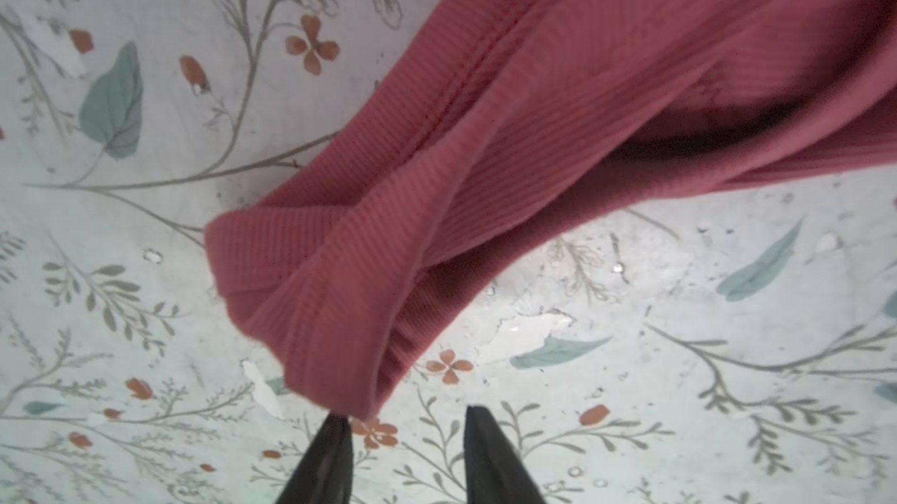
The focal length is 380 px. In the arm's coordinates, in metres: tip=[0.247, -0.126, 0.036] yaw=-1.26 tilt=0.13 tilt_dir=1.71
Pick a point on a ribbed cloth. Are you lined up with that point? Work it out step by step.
Ribbed cloth: at (669, 41)
Spot straight below the gripper: (422, 366)
Error right in the picture ≈ 0.047 m
Error up in the picture ≈ 0.085 m
Picture right, in the arm's axes = (cos(yaw), sin(yaw)) = (cos(-1.26), sin(-1.26)) = (0.306, -0.952)
Picture up, in the arm's axes = (-sin(yaw), cos(yaw)) = (0.952, 0.306)
Move = error right * picture right + error up * picture up = 0.047 * (0.306, -0.952) + 0.085 * (0.952, 0.306) = (0.095, -0.019) m
Goal = tip + move = (0.247, -0.126) + (0.095, -0.019) = (0.342, -0.145) m
Length of the move = sqrt(0.095^2 + (-0.019)^2) = 0.097 m
Lined up (within 0.02 m)? 0.097 >= 0.02, so no
